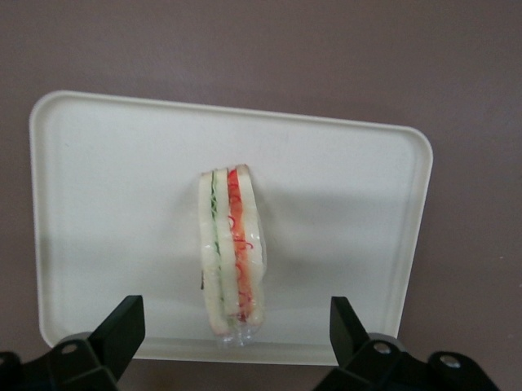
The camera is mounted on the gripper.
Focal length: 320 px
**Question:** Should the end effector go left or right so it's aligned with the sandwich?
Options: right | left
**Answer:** left

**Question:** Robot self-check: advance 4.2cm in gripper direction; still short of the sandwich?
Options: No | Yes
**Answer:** Yes

